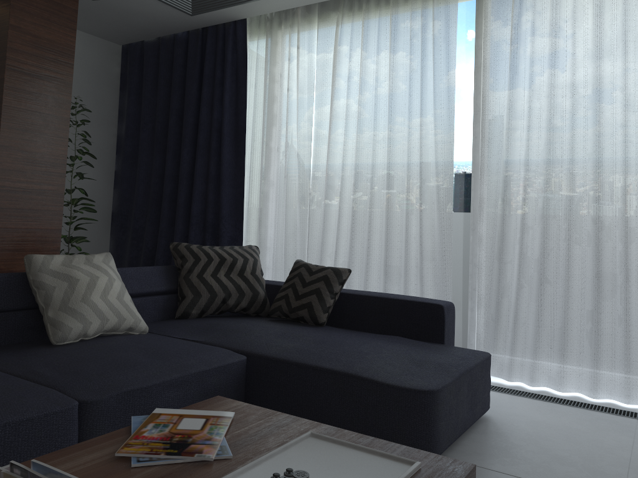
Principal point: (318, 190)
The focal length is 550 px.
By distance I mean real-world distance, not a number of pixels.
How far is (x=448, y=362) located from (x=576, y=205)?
1.32m

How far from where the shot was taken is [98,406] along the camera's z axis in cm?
179

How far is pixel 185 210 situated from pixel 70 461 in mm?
3610

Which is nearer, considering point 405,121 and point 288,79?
point 405,121

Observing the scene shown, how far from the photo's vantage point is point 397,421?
6.79ft

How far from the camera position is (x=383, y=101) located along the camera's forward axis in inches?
154

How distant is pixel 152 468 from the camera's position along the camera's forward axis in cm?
118

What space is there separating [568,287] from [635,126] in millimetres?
961

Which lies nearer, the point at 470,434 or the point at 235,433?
the point at 235,433

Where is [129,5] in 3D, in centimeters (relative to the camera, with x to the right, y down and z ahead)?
(-149, -145, 433)

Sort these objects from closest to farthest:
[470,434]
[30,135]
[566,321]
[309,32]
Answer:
[470,434] < [566,321] < [30,135] < [309,32]

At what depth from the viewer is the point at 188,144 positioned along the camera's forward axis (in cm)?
474

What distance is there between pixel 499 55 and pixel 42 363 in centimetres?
296

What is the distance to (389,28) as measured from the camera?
3.95m

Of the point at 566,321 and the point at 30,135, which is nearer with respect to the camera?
the point at 566,321

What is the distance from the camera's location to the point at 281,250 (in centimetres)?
428

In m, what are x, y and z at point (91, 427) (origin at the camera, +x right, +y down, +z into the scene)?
(-0.73, 0.77, 1.78)

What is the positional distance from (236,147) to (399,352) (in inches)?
98.9

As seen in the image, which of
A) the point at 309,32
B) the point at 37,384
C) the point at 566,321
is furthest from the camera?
the point at 309,32

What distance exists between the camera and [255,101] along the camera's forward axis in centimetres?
450

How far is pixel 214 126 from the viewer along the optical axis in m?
4.62

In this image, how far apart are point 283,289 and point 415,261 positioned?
97cm

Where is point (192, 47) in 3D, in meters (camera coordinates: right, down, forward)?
(-1.11, -1.25, 4.83)
